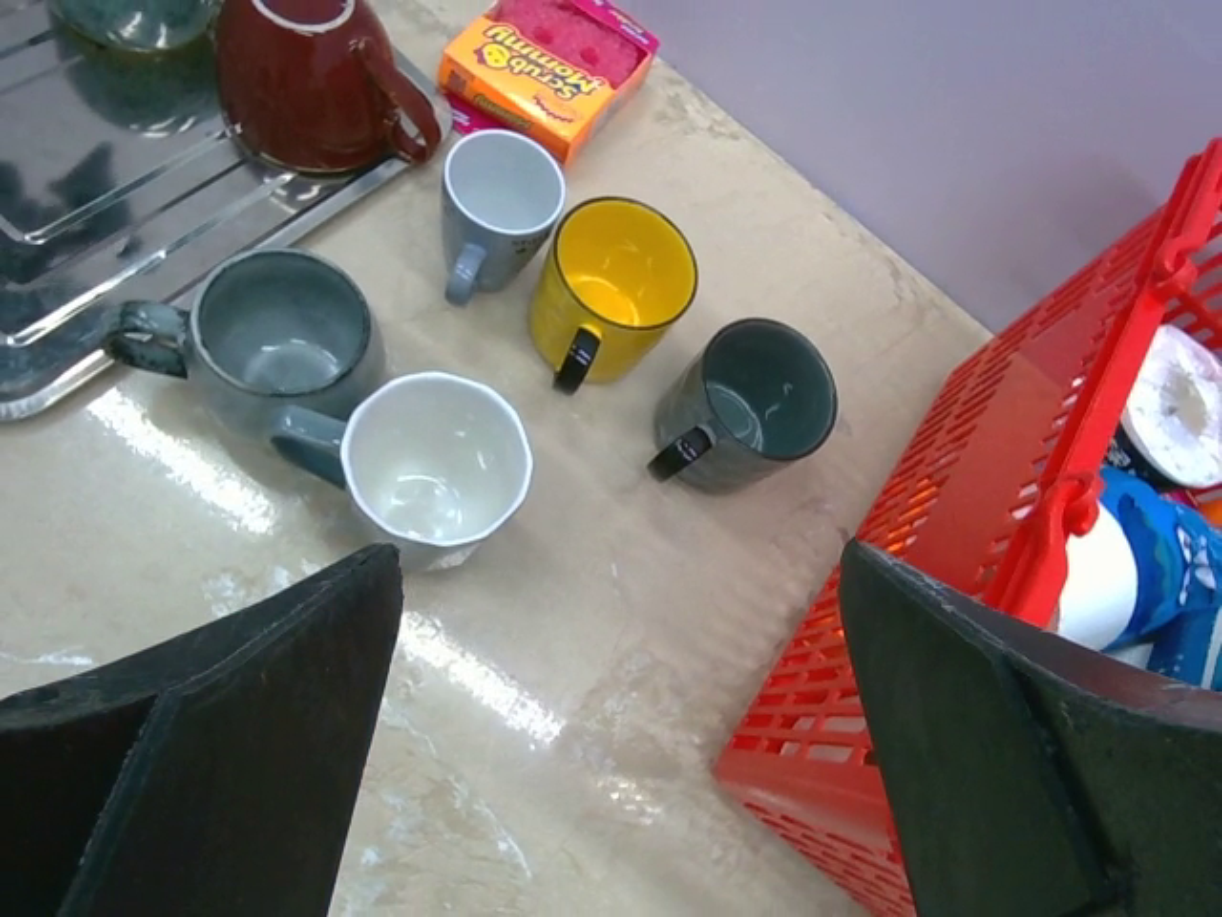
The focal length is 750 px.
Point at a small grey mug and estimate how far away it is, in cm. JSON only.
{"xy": [501, 201], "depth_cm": 44.2}
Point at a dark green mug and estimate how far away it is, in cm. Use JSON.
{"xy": [749, 402], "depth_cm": 51.3}
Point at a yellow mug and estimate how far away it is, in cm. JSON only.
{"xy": [611, 287], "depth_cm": 49.4}
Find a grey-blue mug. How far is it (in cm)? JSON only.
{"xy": [287, 335], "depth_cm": 42.7}
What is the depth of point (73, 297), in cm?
40.8
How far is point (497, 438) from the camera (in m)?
0.359
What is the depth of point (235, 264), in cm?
35.8
